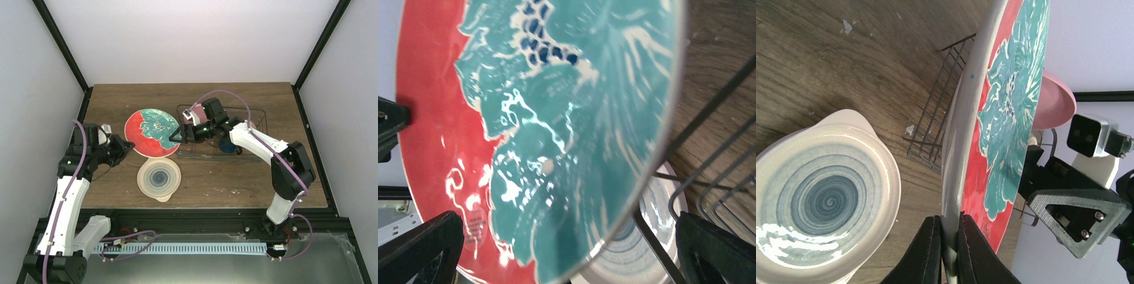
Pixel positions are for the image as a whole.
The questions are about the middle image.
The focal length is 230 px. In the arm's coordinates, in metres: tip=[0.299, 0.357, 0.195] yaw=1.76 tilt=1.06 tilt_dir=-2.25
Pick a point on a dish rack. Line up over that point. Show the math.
Dish rack: at (709, 161)
Spot straight below the gripper: (569, 225)
Offset right in the image: about 0.002 m
Offset up in the image: about 0.051 m
Image right, in the arm's axes = (cos(yaw), sin(yaw)) = (cos(1.76), sin(1.76)) = (-0.188, 0.982)
Image up, in the arm's axes = (-sin(yaw), cos(yaw)) = (-0.982, -0.188)
Move = offset right * image right + offset up * image up = 0.002 * (-0.188, 0.982) + 0.051 * (-0.982, -0.188) = (-0.050, -0.008) m
Goal = tip + move = (0.299, 0.357) + (-0.050, -0.008) = (0.249, 0.349) m
Distance to move = sqrt((-0.050)^2 + (-0.008)^2) = 0.051 m
Already lined up (within 0.02 m)? 0.051 >= 0.02, so no
